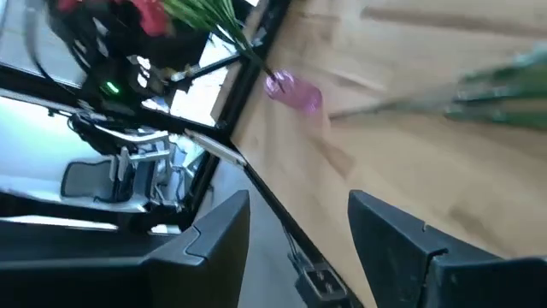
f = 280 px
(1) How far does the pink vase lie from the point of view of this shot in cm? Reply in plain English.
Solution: The distance from the camera to the pink vase is 45.5 centimetres.
